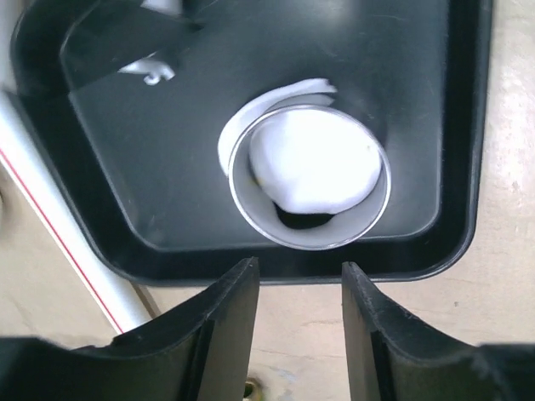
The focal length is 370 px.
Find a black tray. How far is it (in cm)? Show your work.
Location: (126, 134)
Endpoints: (36, 142), (481, 142)
Size in the image = 481 - 36 = 445 px
True size: about 23.9 cm
Distance = focal length * true size / size in the image = 370 * 23.9 / 445 = 19.9 cm
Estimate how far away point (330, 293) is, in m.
0.268
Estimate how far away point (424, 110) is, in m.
0.193
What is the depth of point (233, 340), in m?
0.102
